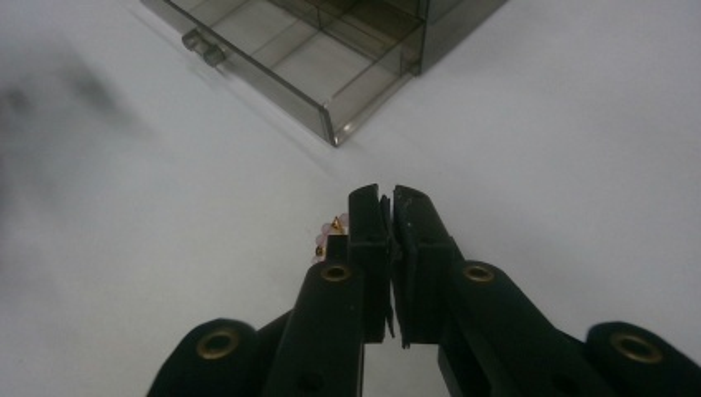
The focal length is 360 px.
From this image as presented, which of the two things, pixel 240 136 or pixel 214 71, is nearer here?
pixel 240 136

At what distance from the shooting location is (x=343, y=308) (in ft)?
0.203

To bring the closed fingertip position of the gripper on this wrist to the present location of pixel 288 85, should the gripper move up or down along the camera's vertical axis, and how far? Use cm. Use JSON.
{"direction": "up", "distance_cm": 6.6}

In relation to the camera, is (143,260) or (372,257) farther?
(143,260)

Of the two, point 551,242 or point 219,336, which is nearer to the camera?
point 219,336

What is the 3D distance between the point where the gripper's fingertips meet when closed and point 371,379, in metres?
0.076

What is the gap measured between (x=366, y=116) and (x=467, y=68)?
0.247 feet

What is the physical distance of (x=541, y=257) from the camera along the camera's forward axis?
0.166 m

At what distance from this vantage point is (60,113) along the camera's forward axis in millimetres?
237

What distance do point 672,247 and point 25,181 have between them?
34.4 cm

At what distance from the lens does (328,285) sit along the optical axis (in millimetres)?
68

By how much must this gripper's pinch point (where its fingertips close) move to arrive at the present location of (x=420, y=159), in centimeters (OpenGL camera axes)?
(3.0, 2.8, -8.5)

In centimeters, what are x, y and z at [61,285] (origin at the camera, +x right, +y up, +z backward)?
(-14.3, -4.3, -17.7)

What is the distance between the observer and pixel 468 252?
0.558 ft

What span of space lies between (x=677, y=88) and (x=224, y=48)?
0.269 meters

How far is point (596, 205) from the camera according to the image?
0.579 ft

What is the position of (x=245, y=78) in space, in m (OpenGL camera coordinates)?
(-0.067, 0.077, -0.232)

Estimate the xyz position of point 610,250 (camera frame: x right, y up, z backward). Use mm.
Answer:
(121, -24, -165)

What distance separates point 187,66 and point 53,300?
163 millimetres

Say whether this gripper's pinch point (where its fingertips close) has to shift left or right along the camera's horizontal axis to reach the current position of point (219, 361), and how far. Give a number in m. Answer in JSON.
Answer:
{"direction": "left", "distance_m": 0.028}

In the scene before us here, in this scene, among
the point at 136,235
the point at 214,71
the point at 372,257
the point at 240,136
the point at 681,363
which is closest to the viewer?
the point at 681,363

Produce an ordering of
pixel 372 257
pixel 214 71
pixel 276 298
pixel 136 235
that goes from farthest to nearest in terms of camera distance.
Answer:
pixel 214 71
pixel 136 235
pixel 276 298
pixel 372 257

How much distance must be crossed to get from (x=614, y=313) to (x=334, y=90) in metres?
0.185

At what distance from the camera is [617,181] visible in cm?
18.2

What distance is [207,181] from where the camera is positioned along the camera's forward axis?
0.201 metres

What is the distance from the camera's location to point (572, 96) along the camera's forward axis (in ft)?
0.693

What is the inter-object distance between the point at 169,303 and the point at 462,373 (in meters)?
0.149
